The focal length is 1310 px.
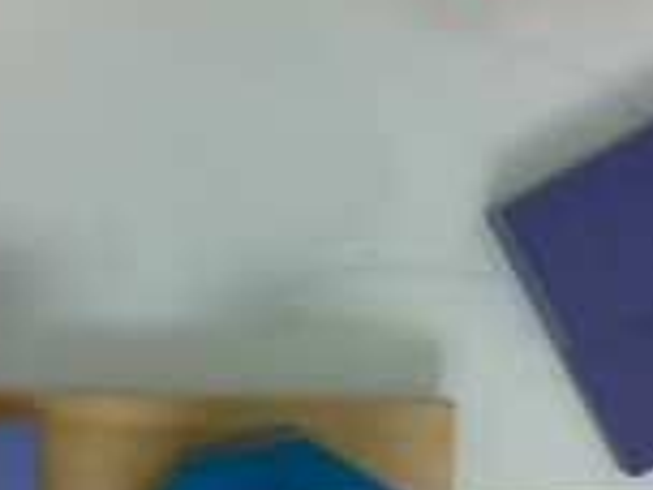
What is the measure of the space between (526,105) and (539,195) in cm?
3.0

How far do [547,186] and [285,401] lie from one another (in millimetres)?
85

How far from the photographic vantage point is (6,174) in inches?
13.21

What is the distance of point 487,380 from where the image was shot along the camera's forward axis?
0.348m

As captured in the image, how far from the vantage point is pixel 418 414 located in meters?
0.328

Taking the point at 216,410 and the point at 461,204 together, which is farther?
the point at 461,204

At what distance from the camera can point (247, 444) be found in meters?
0.305

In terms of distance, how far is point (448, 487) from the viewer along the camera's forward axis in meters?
0.328

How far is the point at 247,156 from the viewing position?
34.2 cm

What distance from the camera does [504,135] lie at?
35.0cm

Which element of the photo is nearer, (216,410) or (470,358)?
(216,410)

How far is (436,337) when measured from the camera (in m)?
0.347

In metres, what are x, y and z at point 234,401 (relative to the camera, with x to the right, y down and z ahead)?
(-0.023, 0.039, 0.323)

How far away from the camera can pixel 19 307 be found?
13.19 inches

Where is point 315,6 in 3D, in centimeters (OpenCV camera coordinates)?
(-0.3, -6.1, 34.5)

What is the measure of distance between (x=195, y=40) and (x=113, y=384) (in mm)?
91

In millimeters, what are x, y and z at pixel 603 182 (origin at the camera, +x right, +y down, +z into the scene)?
(69, -15, 335)

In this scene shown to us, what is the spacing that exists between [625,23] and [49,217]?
15.8 centimetres

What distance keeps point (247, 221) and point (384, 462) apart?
7.1cm

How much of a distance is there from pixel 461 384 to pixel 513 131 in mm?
68
